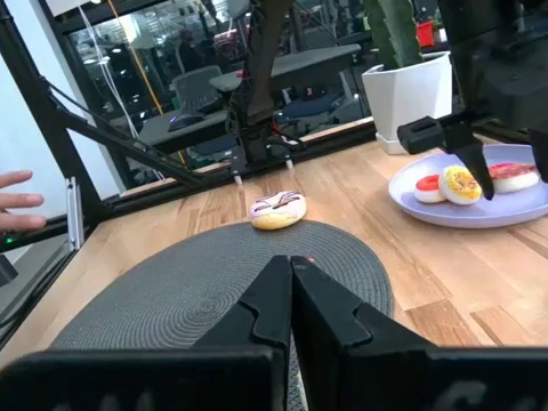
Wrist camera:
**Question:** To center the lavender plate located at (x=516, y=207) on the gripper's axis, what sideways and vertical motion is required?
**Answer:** 262 millimetres right; 82 millimetres down

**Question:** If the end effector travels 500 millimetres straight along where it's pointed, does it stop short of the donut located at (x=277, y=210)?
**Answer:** nope

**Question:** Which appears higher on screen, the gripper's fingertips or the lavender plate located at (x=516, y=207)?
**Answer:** the lavender plate located at (x=516, y=207)

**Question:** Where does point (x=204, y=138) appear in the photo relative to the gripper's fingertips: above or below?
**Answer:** above

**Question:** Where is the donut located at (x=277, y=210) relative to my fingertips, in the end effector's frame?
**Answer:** 15 millimetres right; 122 millimetres down; 366 millimetres forward

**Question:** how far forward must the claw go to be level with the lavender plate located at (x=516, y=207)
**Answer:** 270 millimetres

